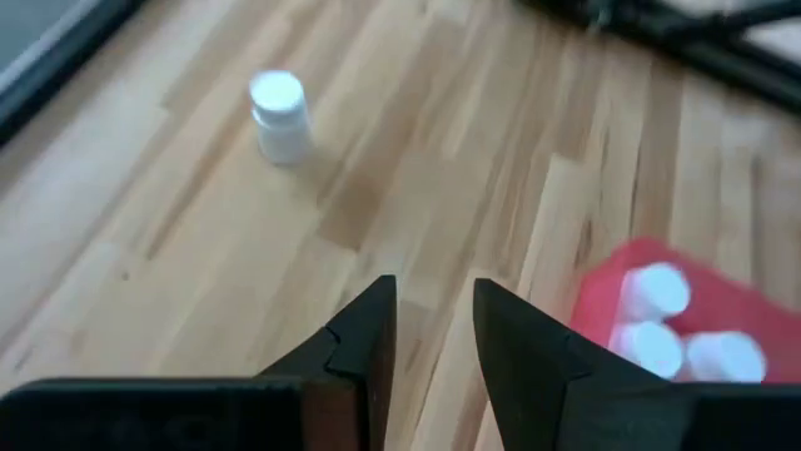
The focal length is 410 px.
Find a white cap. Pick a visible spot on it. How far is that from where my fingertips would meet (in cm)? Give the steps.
Where the fingertips would meet: pixel (440, 299), depth ≈ 11.0 cm
White cap: pixel (655, 293), depth ≈ 27.8 cm
Ahead = object depth - fingertip depth = 27.8 - 11.0 = 16.8 cm
Right of the fingertips ≈ 16.4 cm
Down from the fingertips ≈ 2.6 cm
Straight-line distance = √(ahead² + right² + down²) = √(16.8² + 16.4² + 2.6²) = 23.6 cm
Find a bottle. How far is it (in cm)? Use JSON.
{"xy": [277, 88], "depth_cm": 28.3}
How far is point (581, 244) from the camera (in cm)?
36.6
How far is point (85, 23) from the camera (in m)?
0.341
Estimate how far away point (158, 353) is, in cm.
27.1
